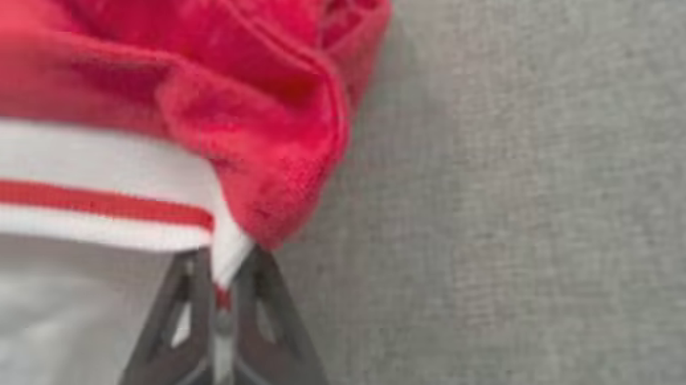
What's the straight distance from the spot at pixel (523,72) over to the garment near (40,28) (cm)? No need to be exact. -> About 11cm.
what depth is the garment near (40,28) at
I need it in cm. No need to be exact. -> About 9cm.
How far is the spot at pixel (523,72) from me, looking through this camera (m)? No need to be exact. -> About 0.16m.
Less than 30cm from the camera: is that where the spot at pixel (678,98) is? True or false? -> True.
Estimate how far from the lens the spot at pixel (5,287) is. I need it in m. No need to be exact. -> About 0.11m.
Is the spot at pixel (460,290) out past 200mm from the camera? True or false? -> False.
